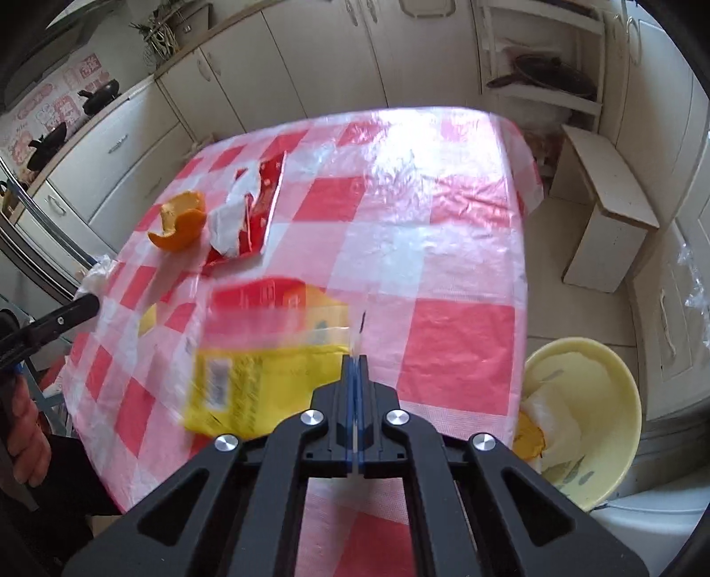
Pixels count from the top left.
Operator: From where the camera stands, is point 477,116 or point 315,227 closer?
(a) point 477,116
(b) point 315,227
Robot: b
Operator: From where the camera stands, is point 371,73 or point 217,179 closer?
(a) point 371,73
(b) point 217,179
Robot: b
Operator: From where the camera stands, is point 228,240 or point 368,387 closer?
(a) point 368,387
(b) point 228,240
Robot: a
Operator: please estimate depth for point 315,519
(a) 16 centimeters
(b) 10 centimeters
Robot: b
